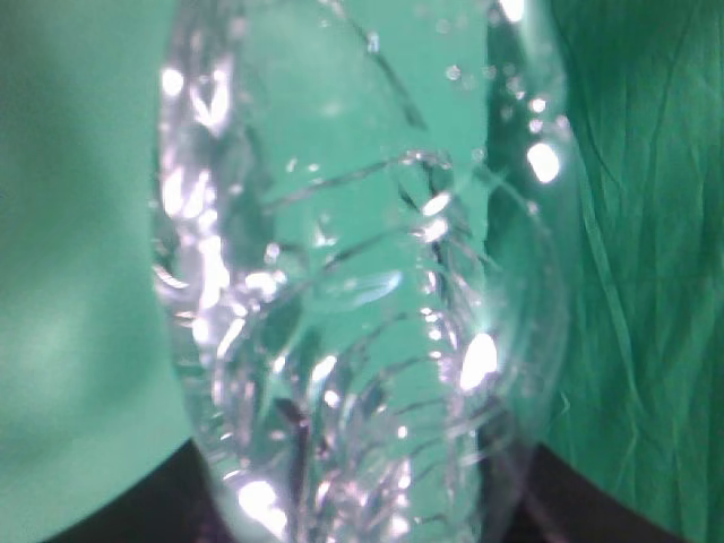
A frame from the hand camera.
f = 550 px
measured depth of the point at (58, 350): 15.8 cm
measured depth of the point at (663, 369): 35.9 cm
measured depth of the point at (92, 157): 17.0 cm
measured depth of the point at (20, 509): 14.7 cm
